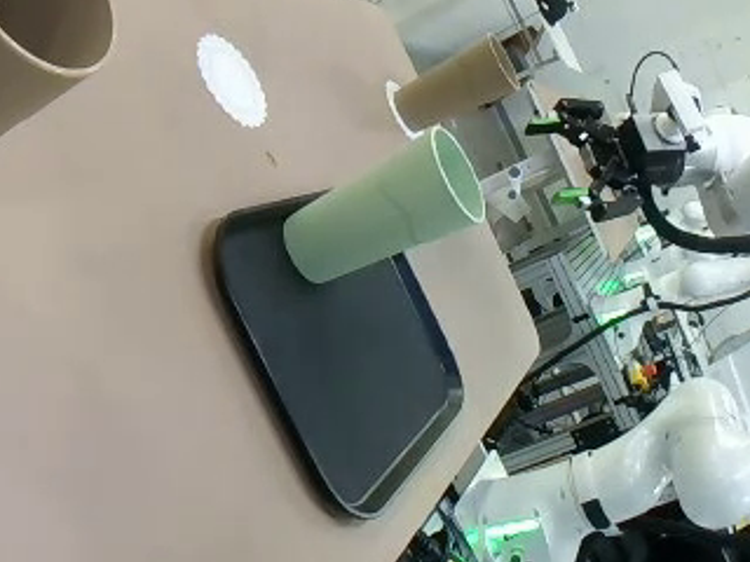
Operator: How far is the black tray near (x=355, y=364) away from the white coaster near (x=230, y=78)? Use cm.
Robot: roughly 28.4 cm
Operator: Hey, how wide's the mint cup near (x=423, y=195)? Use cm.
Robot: roughly 6.8 cm
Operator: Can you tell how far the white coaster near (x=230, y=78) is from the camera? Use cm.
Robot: roughly 72.7 cm
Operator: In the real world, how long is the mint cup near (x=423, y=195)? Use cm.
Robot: roughly 17.0 cm
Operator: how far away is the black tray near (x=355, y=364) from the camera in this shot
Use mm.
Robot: roughly 738 mm
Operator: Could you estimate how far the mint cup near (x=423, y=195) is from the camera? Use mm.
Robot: roughly 646 mm
